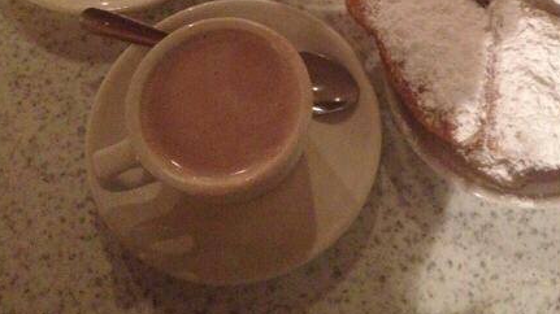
1. Estimate the distance that separates the white saucer seen at [267, 216] and the white coffee cup seen at [194, 179]. I need it in mm.
approx. 48 mm
2. Could you tell me how far apart the spot at pixel [215, 245] and the spot at pixel [186, 223] really are in mm?
approx. 17 mm
3. Distance of the white saucer seen at [267, 216] from the lens in mm?
approx. 488 mm
4. What's the depth of the white coffee cup seen at [194, 179] in this frame in mm?
approx. 456 mm
5. Is the spot at pixel [225, 164] at less than 200 mm from the camera?
no
6. Let me know the depth of the spot at pixel [186, 223]. I need it in mm.
approx. 482 mm
7. From where this photo was taken, how far away is the spot at pixel [168, 51] in mm?
approx. 477 mm
8. How far away does the spot at pixel [215, 245] sit from the point where this was shot in mm?
approx. 479 mm
